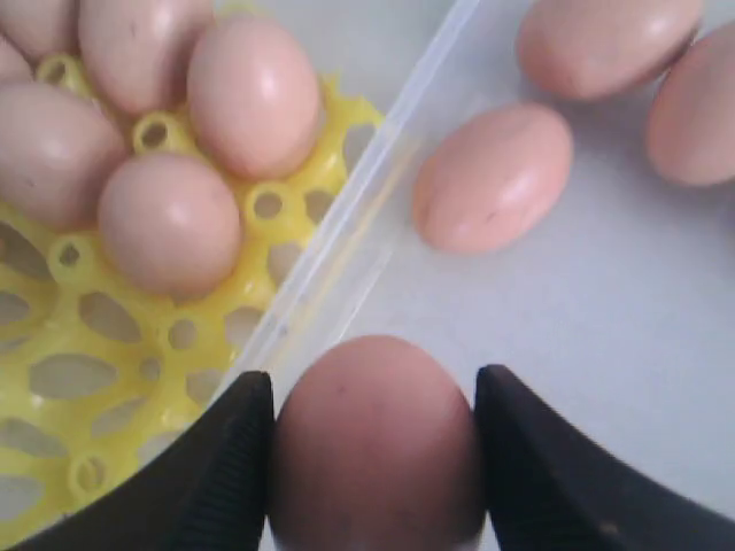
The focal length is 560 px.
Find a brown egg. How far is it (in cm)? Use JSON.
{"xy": [379, 471], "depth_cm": 8.9}
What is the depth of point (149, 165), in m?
0.17
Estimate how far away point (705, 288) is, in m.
0.20
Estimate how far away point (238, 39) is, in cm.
16.9
